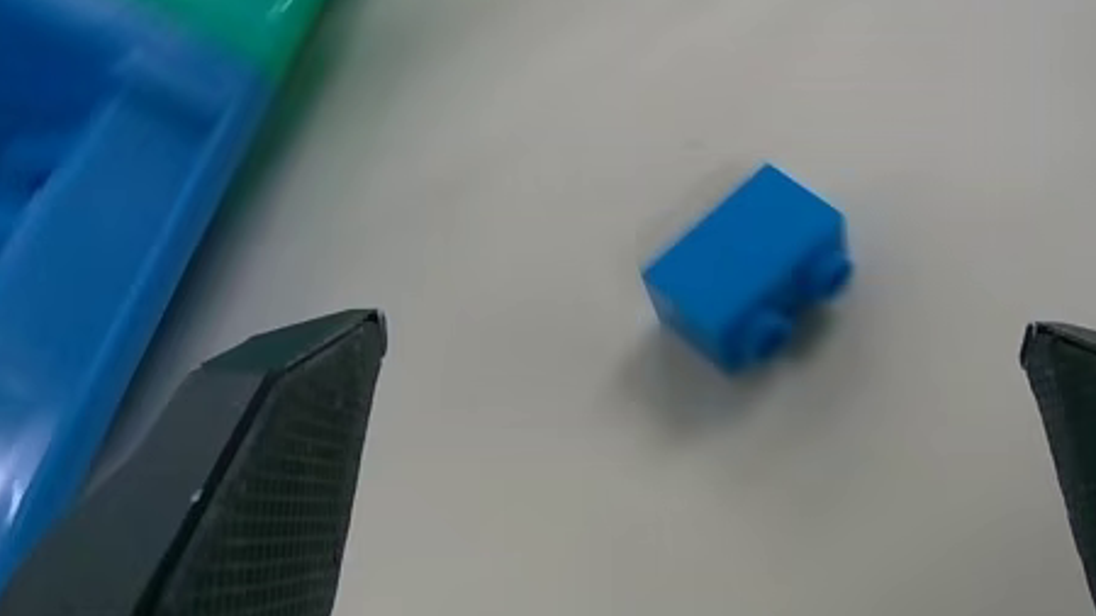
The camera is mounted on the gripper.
width of the blue block seen at <744, 264> (millimeters) = 35
the blue block seen at <744, 264> distance to camera (millimeters) = 170
